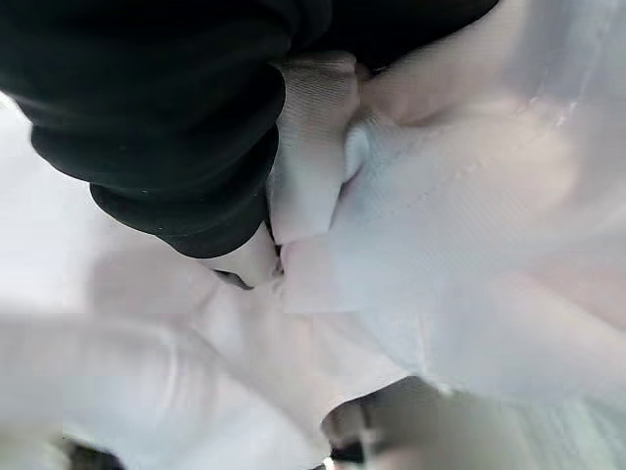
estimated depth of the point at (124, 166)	5 cm.
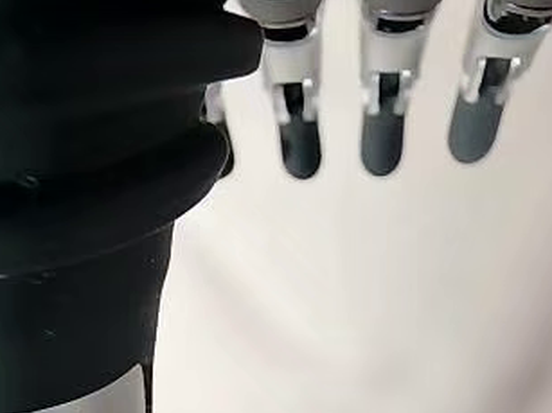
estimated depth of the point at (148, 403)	8 cm.
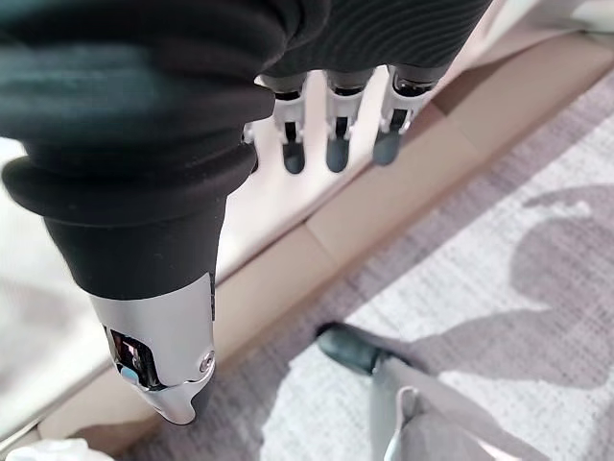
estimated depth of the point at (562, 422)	49 cm.
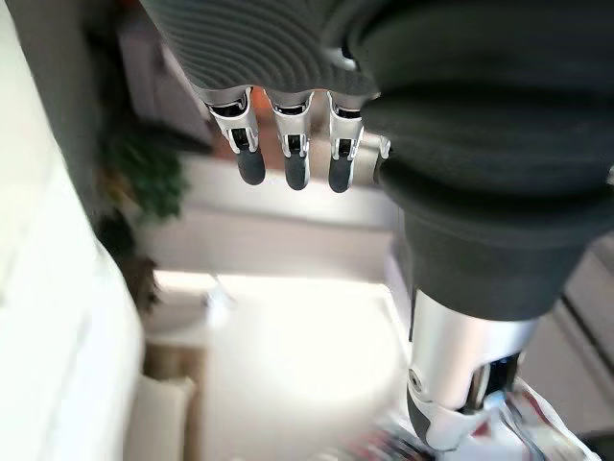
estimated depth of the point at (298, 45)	6 cm.
